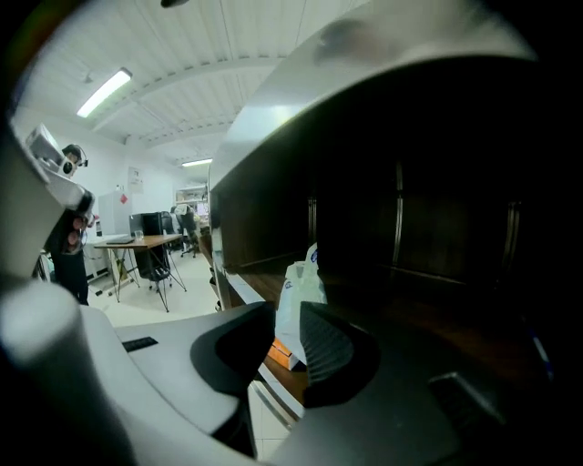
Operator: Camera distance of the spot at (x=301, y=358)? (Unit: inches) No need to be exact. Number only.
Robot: 5
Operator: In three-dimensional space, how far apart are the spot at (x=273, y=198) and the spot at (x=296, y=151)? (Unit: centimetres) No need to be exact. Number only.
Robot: 35
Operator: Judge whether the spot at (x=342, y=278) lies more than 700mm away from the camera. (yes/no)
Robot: no
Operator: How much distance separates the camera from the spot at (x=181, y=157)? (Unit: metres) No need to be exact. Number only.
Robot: 3.01
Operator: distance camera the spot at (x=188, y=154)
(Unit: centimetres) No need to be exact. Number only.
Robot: 296
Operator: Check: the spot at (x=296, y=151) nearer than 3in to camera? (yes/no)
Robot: no
